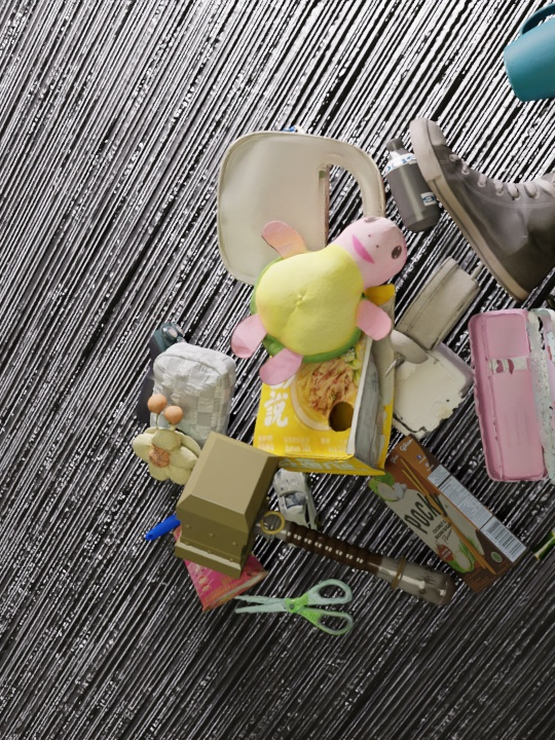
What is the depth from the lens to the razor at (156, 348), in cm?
125.1
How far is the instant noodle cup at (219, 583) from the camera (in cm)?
122.3
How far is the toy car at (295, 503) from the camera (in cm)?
120.4
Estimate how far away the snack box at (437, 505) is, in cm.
110.6
